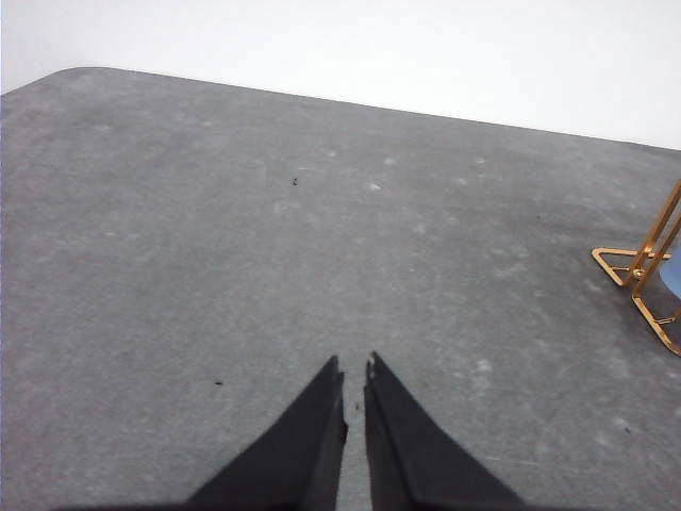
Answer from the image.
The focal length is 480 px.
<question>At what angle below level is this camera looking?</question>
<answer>34°</answer>
